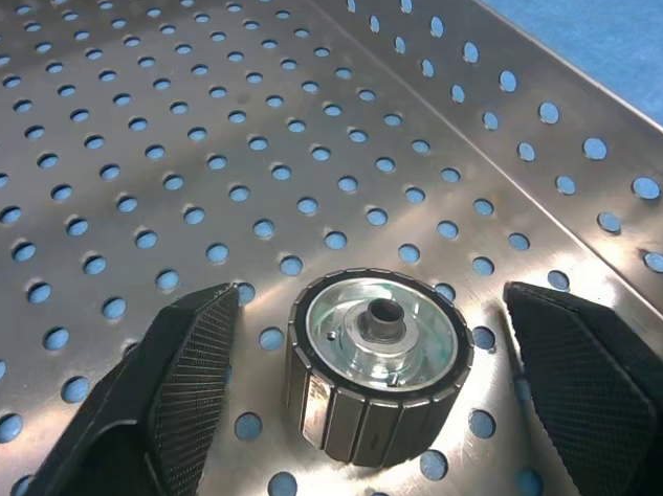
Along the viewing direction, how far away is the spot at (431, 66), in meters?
I'd estimate 0.153 meters.
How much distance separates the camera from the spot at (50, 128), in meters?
0.141 meters.
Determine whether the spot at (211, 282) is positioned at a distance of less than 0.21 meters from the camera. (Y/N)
Y.
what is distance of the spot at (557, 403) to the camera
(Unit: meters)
0.081 meters, roughly.
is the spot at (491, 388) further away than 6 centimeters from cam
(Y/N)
Y.
